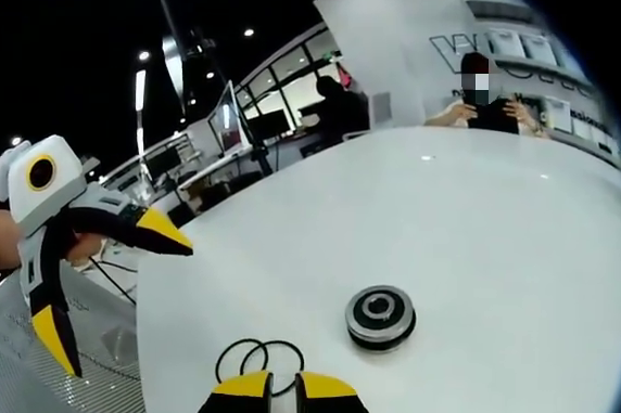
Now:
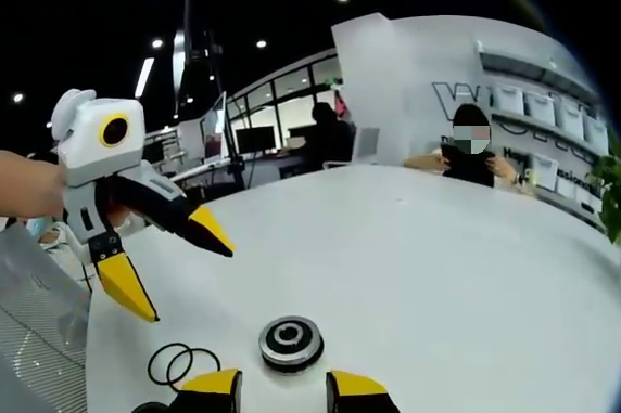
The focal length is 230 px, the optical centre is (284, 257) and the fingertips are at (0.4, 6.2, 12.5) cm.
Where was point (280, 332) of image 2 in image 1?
[369, 304]
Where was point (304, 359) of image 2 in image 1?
[398, 333]
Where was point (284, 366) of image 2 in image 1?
[376, 344]
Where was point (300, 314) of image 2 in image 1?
[386, 284]
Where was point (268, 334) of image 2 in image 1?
[355, 308]
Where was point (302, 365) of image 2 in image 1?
[395, 341]
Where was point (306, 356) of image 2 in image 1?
[400, 330]
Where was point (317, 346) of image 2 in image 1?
[410, 318]
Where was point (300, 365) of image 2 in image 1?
[393, 341]
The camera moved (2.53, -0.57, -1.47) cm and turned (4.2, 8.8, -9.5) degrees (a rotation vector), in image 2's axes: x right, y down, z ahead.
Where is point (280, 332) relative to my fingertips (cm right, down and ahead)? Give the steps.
Same point in image 1: (369, 304)
Lens distortion: too large to triangulate
Estimated depth ≈ 15.1 cm
Right of the camera ≈ -0.3 cm
Down from the camera ≈ 5.1 cm
From the fingertips = (right, down, depth) - fingertips = (-0.3, 5.1, 15.1) - (0.4, 6.2, 12.5) = (-0.7, -1.1, 2.6) cm
Between the fingers? no
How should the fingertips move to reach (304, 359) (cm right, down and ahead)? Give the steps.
Same point in image 1: (398, 333)
Lens distortion: too large to triangulate
Estimated depth ≈ 13.4 cm
Right of the camera ≈ 1.3 cm
Down from the camera ≈ 6.4 cm
From the fingertips = (right, down, depth) - fingertips = (1.3, 6.4, 13.4) - (0.4, 6.2, 12.5) = (0.9, 0.2, 0.9) cm
Between the fingers? maybe
